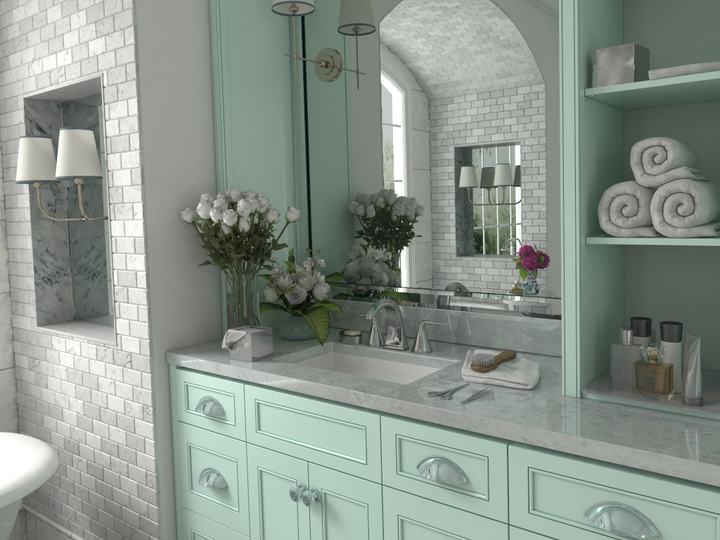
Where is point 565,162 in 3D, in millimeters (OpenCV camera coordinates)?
(575, -226, 1741)

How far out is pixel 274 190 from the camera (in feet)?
9.40

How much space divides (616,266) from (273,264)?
149 centimetres

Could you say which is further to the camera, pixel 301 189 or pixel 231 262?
pixel 301 189

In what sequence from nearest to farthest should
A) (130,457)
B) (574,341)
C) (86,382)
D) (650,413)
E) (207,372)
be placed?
(650,413), (574,341), (207,372), (130,457), (86,382)

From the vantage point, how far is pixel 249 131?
2.74 m

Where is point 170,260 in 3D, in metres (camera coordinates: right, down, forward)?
(-0.76, 0.07, 2.50)

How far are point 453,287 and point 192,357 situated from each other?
1.05 meters

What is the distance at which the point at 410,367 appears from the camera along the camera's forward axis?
2352 millimetres

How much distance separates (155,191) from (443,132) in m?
1.16

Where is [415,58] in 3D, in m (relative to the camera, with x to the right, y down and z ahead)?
(0.23, -0.75, 2.52)

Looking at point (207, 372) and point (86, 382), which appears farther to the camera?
point (86, 382)

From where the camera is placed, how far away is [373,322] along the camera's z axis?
2.50 meters

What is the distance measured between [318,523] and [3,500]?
1091mm

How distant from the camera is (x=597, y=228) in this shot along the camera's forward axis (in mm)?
1855

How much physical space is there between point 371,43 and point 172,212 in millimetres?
1093

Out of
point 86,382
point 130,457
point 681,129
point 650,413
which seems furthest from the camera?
point 86,382

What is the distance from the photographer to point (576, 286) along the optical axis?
1.75 meters

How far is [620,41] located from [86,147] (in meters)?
2.05

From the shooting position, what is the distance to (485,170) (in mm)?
2368

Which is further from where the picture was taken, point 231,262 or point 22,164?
point 22,164

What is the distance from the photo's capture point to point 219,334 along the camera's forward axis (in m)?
2.70

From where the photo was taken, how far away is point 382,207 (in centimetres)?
268
